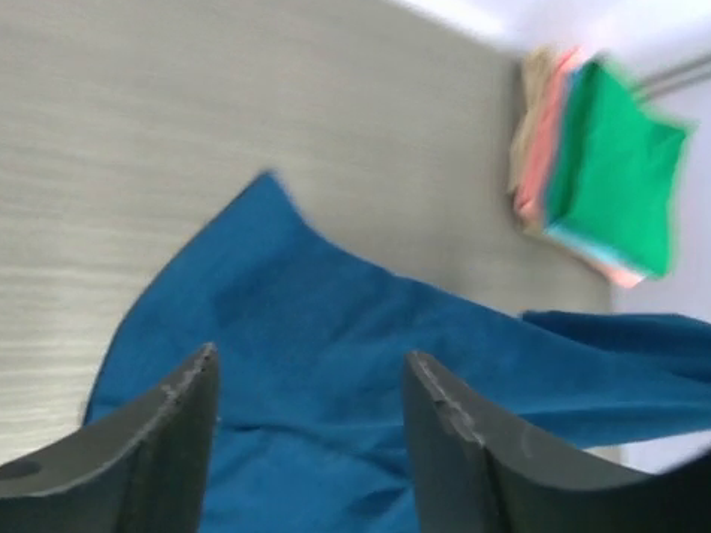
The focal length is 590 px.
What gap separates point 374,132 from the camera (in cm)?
59.2

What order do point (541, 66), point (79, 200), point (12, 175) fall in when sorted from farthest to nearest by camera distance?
point (541, 66) → point (79, 200) → point (12, 175)

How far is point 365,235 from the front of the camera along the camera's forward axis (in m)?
0.567

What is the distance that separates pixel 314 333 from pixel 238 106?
0.674 ft

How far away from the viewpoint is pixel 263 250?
49.4 centimetres

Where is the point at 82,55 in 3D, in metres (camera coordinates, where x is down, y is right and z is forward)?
(-0.154, -0.200, 0.422)

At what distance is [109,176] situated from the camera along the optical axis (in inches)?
16.64

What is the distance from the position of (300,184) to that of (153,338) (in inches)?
7.53

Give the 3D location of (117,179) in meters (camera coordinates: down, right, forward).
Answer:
(-0.064, -0.176, 0.426)

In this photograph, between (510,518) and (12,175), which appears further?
(12,175)

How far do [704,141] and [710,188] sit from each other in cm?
6.8

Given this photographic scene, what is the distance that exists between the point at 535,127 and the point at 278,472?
49.8 cm

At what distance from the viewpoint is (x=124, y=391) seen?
0.407 meters

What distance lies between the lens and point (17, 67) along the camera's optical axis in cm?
39.4

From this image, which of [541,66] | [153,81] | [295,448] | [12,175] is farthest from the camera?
[541,66]

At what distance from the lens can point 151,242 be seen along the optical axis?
1.430ft

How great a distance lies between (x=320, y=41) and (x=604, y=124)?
333 millimetres

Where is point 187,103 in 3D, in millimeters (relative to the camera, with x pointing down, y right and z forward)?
(-131, -136, 470)

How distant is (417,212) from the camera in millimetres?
616

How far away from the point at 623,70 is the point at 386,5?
415 mm

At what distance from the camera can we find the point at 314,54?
55.8cm

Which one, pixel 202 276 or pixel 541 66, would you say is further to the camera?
pixel 541 66
